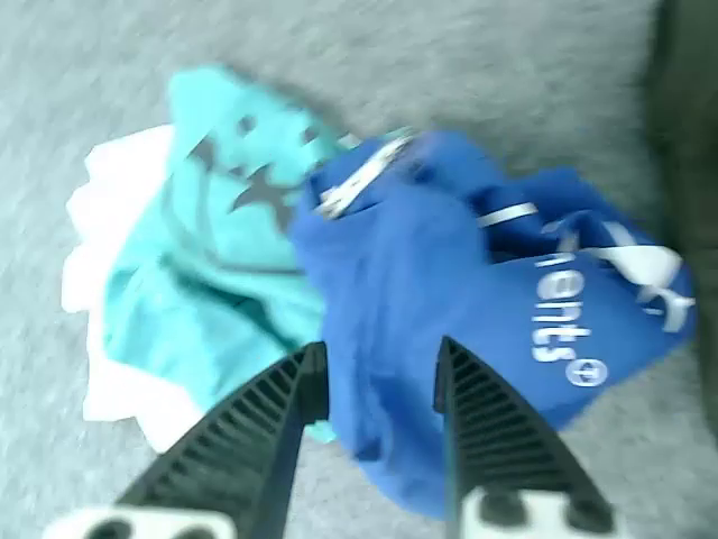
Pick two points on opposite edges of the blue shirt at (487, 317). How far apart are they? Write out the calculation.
Actual span ≈ 16.4 cm
Opposite edges: (362, 143), (565, 425)
Span in pixels = sqrt((565 - 362)^2 + (425 - 143)^2) = 347 px
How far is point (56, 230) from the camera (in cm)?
35.9
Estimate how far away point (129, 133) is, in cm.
33.9
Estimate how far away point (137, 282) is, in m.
0.252
